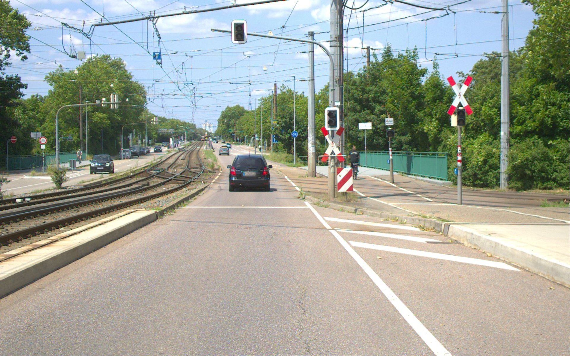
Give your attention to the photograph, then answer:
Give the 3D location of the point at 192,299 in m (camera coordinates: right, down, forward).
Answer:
(-0.98, 1.35, 11.02)

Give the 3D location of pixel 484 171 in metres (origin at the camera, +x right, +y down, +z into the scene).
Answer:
(8.75, -0.11, 44.06)

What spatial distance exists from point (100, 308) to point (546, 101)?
1330 inches

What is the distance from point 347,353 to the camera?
26.5ft

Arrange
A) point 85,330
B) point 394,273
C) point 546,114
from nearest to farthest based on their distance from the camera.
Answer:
point 85,330 → point 394,273 → point 546,114

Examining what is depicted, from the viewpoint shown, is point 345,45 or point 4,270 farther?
point 345,45

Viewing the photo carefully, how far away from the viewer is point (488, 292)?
11.9m

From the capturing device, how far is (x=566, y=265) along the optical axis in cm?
1271

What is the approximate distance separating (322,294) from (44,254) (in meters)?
4.42

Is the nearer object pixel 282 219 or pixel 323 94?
pixel 282 219

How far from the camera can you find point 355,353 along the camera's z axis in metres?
8.11

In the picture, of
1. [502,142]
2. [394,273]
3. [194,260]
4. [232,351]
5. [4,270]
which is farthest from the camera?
[502,142]

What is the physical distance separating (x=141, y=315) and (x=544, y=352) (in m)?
3.96

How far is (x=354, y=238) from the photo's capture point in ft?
65.7

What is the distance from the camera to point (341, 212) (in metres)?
28.5

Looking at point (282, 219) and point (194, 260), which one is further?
point (282, 219)

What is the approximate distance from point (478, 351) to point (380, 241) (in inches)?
434

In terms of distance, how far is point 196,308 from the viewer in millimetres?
10462

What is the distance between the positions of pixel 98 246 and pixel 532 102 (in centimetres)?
3127

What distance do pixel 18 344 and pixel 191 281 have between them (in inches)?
178

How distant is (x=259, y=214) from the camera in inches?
1107

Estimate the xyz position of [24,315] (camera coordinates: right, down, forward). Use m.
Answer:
(-2.49, 1.35, 9.80)

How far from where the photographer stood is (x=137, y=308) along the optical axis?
34.6 feet
